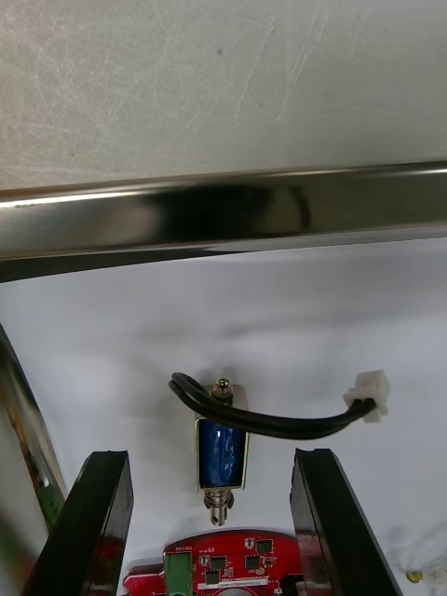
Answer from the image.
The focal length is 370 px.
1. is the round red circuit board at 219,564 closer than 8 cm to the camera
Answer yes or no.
no
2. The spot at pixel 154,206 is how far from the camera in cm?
6.2 cm
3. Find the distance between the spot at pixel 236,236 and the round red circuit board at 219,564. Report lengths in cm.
13.9 cm
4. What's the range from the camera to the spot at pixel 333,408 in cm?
11.8 cm
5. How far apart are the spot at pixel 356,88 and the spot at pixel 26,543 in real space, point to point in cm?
15.7 cm
